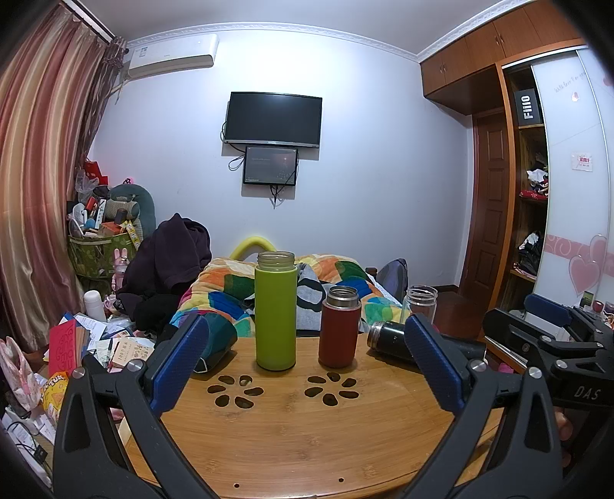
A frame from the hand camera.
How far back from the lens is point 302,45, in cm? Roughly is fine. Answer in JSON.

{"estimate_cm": 154}

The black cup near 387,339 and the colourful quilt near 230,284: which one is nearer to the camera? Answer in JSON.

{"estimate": "black cup"}

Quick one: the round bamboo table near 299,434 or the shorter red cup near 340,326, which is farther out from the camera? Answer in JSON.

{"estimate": "shorter red cup"}

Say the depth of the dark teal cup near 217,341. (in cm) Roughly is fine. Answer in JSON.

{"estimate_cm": 32}

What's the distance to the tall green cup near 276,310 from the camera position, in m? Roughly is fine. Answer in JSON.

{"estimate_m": 0.32}

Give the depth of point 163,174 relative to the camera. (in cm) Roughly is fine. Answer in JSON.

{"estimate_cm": 160}

